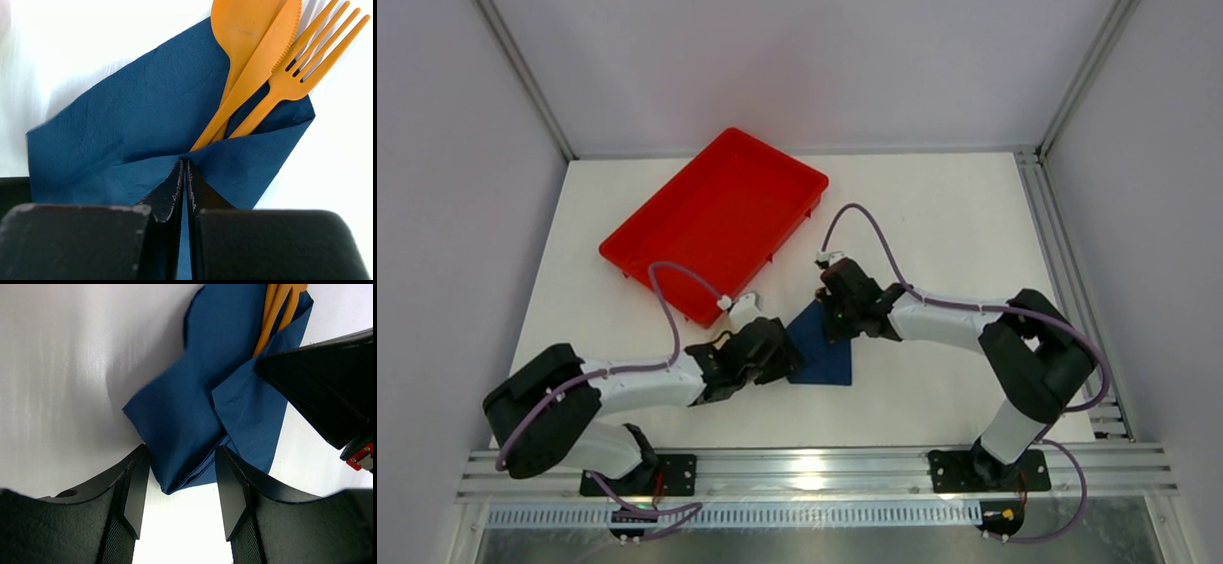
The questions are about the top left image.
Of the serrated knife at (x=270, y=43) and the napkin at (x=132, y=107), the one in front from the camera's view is the serrated knife.
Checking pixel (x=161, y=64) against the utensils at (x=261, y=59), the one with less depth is the utensils at (x=261, y=59).
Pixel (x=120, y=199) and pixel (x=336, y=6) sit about 18.1 centimeters from each other.
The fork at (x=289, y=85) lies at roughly 12.6 centimeters from the camera.
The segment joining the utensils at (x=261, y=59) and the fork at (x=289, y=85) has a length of 2.4 centimeters.
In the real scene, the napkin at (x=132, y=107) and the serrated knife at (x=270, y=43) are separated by 9.3 centimeters, point to point.
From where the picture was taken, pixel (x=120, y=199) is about 18.5 centimeters away.
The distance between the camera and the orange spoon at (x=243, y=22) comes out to 11.4 centimeters.
